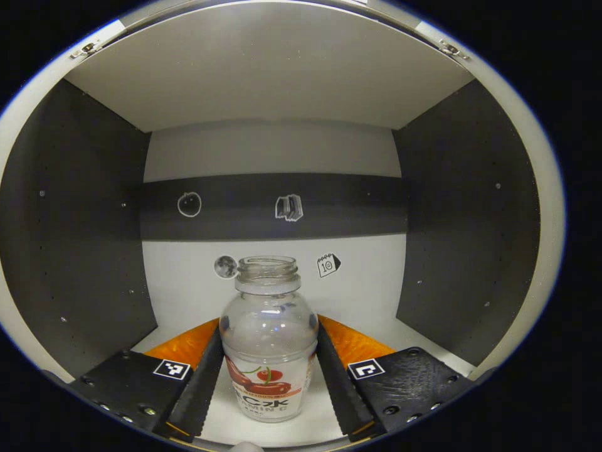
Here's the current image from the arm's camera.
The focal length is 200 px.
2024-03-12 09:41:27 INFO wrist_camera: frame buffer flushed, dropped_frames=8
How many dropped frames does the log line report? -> The log line reports 8 dropped frames.
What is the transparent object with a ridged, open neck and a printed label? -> An empty clear bottle
the depth at the bottle located at (268, 342), in cm? -> 8.8 centimeters
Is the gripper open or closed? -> The gripper is partly open, with its two fingers on either side of an object.
farther from camera: the spot located at (371, 314) or the spot at pixel (234, 326)? -> The spot located at (371, 314)
What's the distance to the spot at pixel (139, 129) from the camera position, in cm? -> 22.2 centimeters
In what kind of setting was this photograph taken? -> Inside a box-like enclosure with dark side panels
